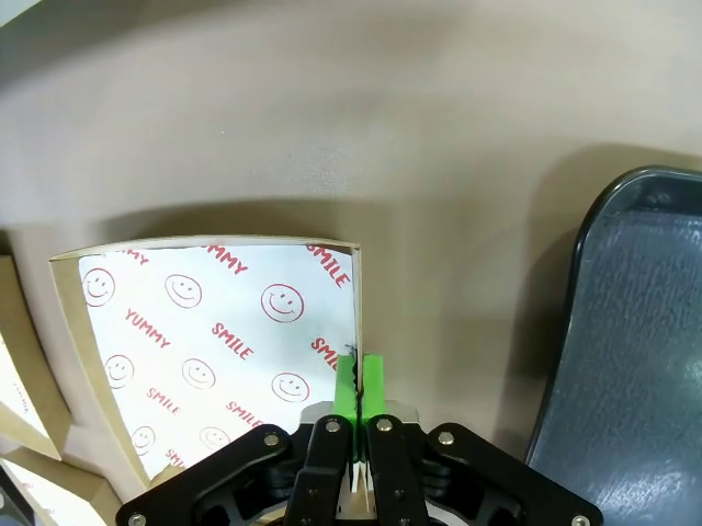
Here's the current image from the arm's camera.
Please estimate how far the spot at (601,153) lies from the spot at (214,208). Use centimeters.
15 cm.

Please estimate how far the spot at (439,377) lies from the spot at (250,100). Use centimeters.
13 cm.

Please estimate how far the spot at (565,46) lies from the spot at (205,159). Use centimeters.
14 cm.

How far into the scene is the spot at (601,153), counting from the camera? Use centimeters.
12 cm.

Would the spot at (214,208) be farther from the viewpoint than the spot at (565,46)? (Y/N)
Y.

